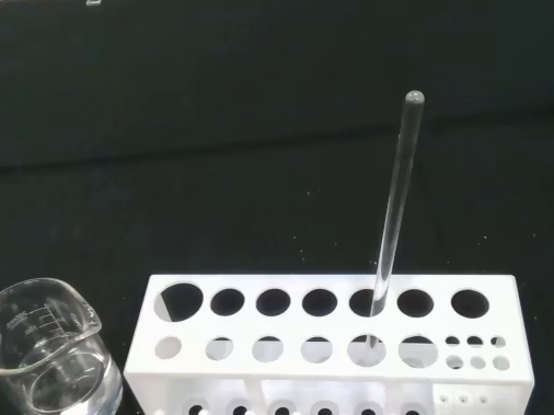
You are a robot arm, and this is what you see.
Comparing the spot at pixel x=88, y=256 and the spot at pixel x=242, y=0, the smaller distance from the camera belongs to the spot at pixel x=88, y=256.
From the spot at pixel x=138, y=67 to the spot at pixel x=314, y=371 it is 48.8 cm.
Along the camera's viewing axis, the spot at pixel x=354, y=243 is 54.9 cm out.
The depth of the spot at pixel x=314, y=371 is 37.2 cm.
